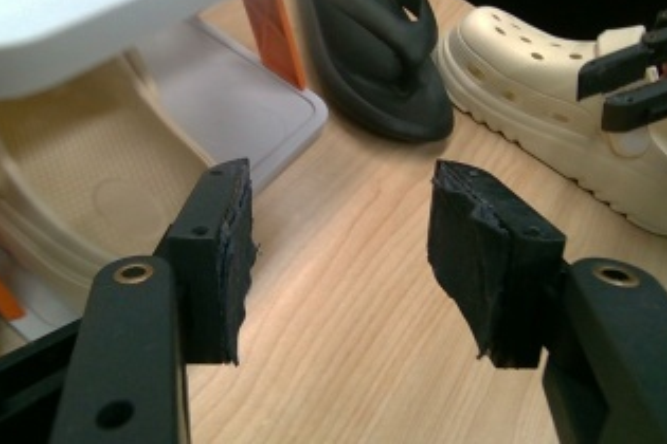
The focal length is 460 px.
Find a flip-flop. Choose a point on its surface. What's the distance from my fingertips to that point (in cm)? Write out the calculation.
Where the fingertips would meet: at (337, 198), depth ≈ 11.2 cm
Flip-flop: at (373, 45), depth ≈ 36.2 cm
Forward = object depth - fingertip depth = 36.2 - 11.2 = 25.0 cm
Right of the fingertips ≈ 5.1 cm
Down from the fingertips ≈ -11.7 cm
Distance = sqrt(forward^2 + right^2 + down^2) = sqrt(25.0^2 + 5.1^2 + (-11.7)^2) = 28.1 cm
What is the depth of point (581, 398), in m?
0.07
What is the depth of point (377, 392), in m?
0.24
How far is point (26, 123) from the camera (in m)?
0.23
